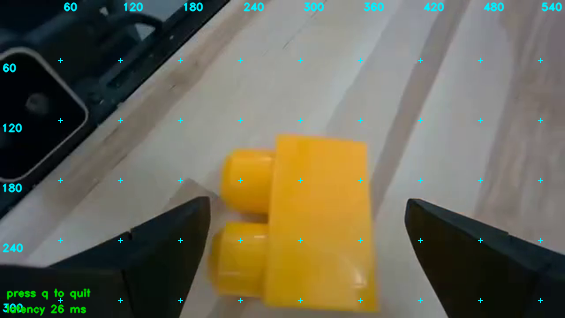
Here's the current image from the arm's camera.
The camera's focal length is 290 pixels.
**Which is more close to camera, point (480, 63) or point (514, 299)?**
Point (514, 299)

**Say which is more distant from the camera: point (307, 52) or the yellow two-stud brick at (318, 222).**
Point (307, 52)

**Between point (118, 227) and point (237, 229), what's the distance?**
2.4 inches

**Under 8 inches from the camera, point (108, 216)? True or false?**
True

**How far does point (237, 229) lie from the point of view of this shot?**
4.0 inches

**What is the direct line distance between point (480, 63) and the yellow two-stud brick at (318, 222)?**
6.8 inches

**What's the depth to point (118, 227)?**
5.0 inches

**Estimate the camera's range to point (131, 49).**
6.5 inches

